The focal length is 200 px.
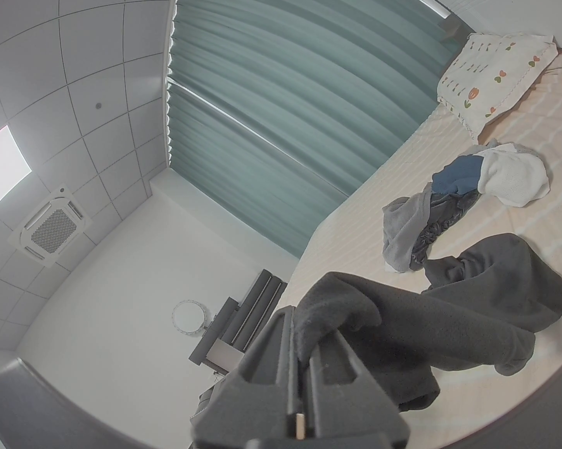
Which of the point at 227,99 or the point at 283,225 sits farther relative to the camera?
the point at 283,225

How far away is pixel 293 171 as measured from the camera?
2118 millimetres

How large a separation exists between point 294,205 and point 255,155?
77.9cm

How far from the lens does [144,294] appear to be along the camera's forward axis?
2.675 m

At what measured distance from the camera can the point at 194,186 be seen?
10.777ft

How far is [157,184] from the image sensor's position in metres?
3.077

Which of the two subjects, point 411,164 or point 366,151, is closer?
point 411,164

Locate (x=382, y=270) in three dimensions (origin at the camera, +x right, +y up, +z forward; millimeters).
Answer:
(345, -164, 636)

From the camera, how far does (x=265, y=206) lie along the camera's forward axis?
2.764 m

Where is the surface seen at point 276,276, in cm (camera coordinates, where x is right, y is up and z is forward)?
(-7.0, -81.4, 312.4)

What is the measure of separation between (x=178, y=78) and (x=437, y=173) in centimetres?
267.0

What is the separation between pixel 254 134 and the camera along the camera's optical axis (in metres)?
1.996

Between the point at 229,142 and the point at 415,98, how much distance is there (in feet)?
6.452

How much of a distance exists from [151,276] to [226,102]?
2709 mm

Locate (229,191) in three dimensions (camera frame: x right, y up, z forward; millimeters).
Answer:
(-763, 479, 2916)

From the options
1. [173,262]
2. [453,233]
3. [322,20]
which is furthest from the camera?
[173,262]

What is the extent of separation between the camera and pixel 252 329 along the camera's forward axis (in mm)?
2665

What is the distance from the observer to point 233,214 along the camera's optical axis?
331.0 cm

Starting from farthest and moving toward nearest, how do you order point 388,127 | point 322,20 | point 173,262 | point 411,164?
point 173,262 > point 388,127 > point 322,20 > point 411,164

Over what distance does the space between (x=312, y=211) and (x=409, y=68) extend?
5.880 feet

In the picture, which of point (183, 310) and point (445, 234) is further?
point (183, 310)

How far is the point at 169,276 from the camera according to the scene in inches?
114.60

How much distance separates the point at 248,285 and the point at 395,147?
2.829 meters
